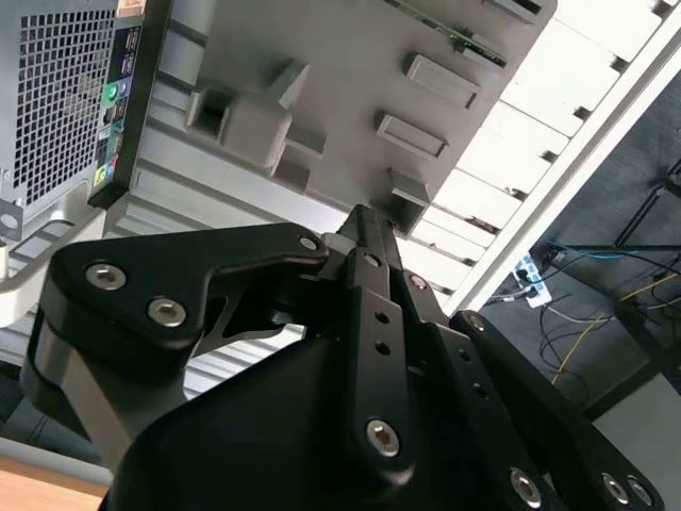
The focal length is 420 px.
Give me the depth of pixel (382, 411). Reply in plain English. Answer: From the lens, pixel (382, 411) is about 7.0 centimetres away.
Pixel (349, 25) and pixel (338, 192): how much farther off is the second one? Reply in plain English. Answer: Relative to pixel (349, 25), pixel (338, 192) is further back by 7.1 centimetres.
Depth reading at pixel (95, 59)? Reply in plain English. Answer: Pixel (95, 59) sits 25.8 centimetres from the camera.
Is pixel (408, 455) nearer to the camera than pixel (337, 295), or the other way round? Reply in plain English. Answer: In this photo, of pixel (337, 295) and pixel (408, 455), the one closer to the camera is pixel (408, 455).
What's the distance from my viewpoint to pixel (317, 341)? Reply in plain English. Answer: In this image, the depth of pixel (317, 341) is roughly 9.1 centimetres.
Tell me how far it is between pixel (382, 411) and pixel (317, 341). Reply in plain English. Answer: The straight-line distance between pixel (382, 411) and pixel (317, 341) is 2.5 centimetres.
